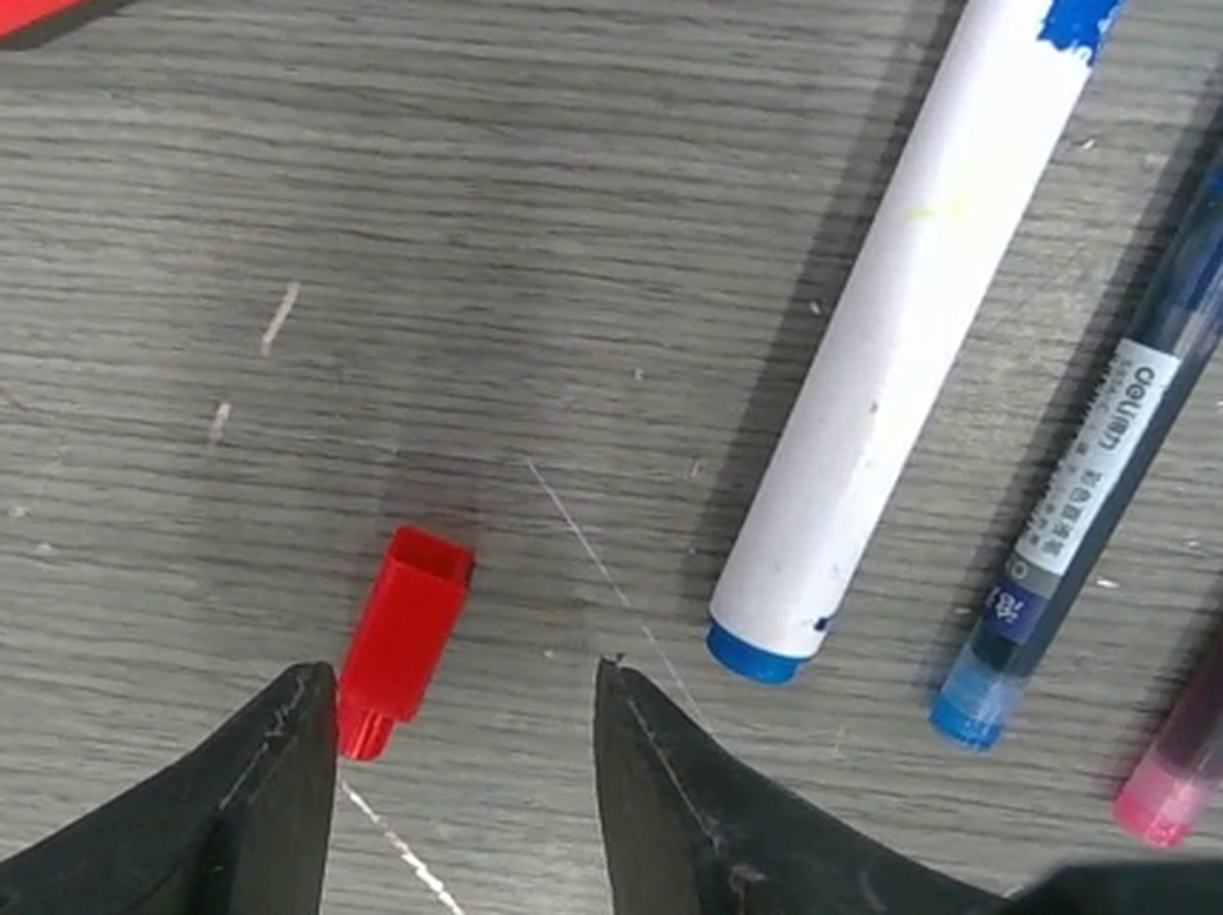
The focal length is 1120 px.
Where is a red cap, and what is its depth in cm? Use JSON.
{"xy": [420, 588], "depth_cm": 15.1}
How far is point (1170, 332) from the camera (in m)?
0.13
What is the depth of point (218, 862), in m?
0.09
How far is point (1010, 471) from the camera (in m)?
0.15
